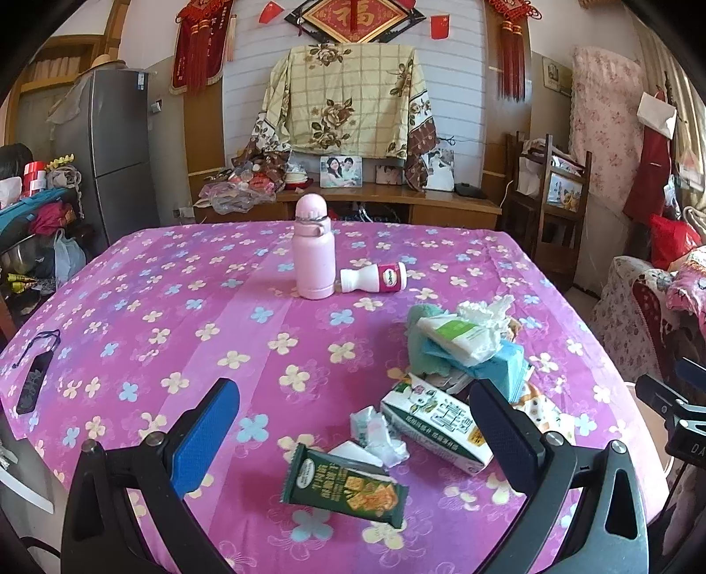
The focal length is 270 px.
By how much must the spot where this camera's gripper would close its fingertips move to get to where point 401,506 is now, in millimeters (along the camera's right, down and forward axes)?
(36, 114, 25)

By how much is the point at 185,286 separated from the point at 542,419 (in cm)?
63.2

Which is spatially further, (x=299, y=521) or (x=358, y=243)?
(x=358, y=243)

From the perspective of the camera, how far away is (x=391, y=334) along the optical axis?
1.252 feet

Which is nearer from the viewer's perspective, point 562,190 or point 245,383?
point 245,383

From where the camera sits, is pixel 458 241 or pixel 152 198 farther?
pixel 152 198

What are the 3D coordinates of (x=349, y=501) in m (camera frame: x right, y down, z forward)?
(-0.002, 0.141, 0.156)

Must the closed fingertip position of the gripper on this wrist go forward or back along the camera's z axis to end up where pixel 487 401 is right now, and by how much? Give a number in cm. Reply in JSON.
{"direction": "back", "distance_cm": 4.1}

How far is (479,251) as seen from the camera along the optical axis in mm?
654

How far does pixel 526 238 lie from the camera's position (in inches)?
51.28

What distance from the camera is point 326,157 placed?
146.4 centimetres

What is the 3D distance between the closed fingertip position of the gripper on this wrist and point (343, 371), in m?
0.20

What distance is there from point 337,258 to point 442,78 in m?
1.58

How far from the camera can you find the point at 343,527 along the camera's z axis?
0.557ft

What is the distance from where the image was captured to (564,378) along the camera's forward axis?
290 mm

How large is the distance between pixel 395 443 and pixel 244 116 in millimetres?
1943

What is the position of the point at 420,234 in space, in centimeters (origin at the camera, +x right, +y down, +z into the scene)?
(19.4, -19.7, 73.9)

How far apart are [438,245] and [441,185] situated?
1.14 m

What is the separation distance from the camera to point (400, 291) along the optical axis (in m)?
0.48

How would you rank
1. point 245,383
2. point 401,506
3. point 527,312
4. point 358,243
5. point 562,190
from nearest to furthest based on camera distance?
point 401,506 → point 245,383 → point 527,312 → point 358,243 → point 562,190

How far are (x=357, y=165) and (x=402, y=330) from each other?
4.604 ft

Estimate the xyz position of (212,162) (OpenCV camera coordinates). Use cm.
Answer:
(-98.8, -99.1, 154.0)

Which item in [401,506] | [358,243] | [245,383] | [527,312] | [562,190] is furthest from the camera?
[562,190]

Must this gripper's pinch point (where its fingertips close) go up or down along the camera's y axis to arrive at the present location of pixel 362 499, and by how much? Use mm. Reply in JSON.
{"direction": "down", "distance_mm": 104}

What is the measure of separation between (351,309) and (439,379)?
20.0 centimetres

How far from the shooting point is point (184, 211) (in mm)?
1753

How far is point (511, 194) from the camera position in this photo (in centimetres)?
144.1
